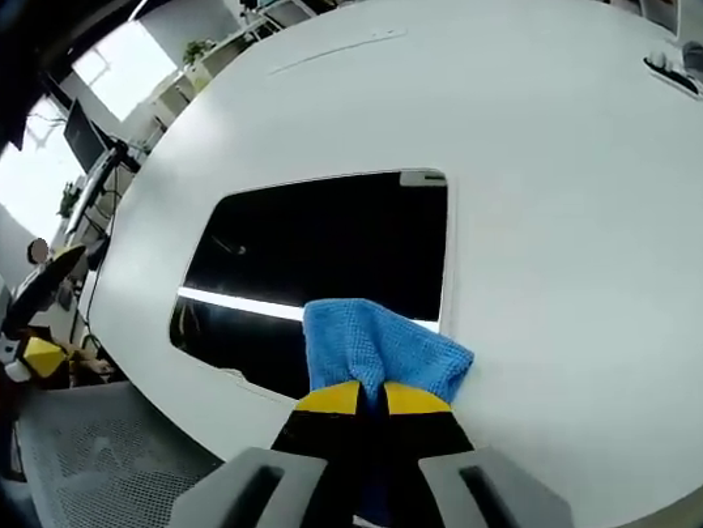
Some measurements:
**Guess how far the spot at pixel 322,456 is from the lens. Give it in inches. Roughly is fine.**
2

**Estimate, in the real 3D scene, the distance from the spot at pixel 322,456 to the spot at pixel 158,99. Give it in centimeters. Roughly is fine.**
538

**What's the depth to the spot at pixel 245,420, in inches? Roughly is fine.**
6

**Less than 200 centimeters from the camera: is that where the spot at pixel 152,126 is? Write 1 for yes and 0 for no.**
0

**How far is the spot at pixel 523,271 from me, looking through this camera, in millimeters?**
130

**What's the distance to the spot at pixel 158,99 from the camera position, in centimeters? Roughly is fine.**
321

